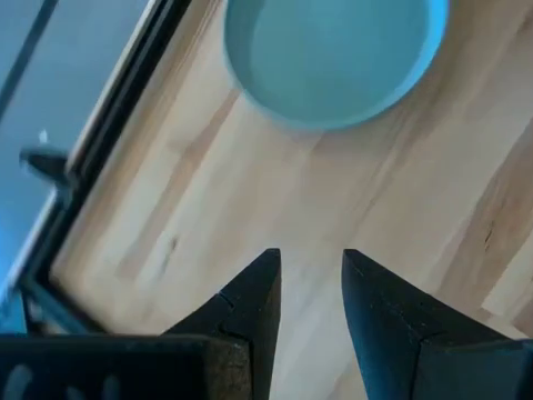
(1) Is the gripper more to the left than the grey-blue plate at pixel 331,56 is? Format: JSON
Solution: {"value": true}
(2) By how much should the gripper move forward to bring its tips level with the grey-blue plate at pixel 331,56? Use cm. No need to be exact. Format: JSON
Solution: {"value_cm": 24}
